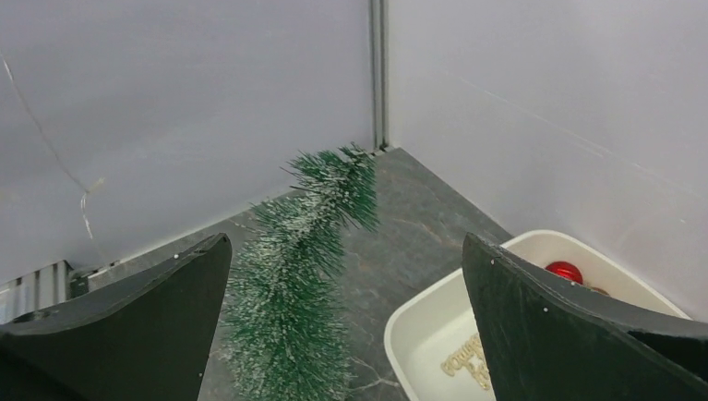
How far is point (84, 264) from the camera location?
769 mm

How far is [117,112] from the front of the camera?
0.659m

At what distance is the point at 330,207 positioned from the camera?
27.2cm

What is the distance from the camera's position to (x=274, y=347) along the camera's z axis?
0.323 meters

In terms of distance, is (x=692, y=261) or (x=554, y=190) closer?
(x=692, y=261)

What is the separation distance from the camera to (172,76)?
0.674m

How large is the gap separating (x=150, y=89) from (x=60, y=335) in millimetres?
706

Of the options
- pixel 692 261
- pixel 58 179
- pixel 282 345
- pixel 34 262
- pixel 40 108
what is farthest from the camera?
pixel 34 262

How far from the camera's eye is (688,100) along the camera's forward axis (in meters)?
0.424

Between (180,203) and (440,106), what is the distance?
22.14 inches

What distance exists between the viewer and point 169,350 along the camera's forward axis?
3.93 inches

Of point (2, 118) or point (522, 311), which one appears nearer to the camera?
point (522, 311)

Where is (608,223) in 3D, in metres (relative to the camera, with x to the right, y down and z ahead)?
(0.358, 0.032, 0.561)

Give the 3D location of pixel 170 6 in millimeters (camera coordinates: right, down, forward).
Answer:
(-288, -304, 615)

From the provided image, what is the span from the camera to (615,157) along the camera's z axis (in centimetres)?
51.7

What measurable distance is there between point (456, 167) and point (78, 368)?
0.784 metres

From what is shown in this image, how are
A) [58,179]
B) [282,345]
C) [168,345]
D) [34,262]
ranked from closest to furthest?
[168,345] < [282,345] < [58,179] < [34,262]

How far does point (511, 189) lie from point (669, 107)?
0.280 metres

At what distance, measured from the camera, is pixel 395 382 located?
54.7cm

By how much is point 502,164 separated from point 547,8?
0.257m

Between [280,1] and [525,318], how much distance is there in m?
0.734

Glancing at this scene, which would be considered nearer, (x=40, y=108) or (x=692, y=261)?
(x=692, y=261)

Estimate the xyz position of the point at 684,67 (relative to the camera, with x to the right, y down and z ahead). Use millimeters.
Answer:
(345, -138, 416)
